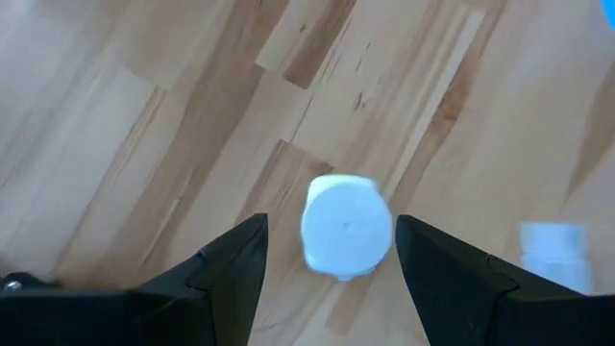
How much should the hand move in the plane normal to the approach direction to point right at the white bottle located at x=553, y=241?
Options: left by 15.3 cm and up by 5.6 cm | right by 15.3 cm and up by 5.6 cm | right by 15.3 cm and down by 5.6 cm | left by 15.3 cm and down by 5.6 cm

right by 15.3 cm and down by 5.6 cm

Is the white bottle located at x=553, y=241 beyond where the jaws end up after a 6 cm advance along their pointing direction?
Options: Yes | No

Yes

